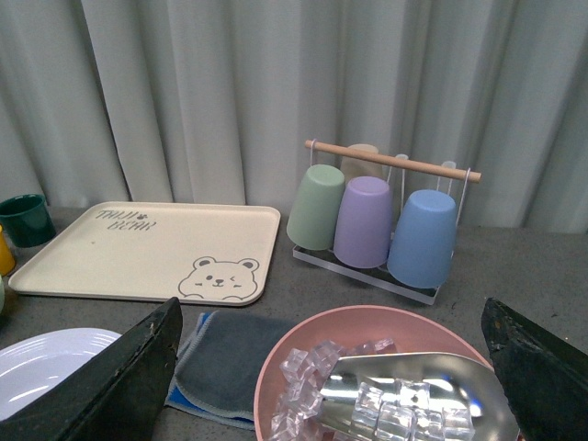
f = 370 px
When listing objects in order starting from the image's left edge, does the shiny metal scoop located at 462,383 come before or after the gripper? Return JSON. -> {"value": "after"}
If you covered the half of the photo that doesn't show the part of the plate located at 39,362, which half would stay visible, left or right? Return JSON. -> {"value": "left"}
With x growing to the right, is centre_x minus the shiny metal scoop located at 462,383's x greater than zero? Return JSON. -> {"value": "no"}
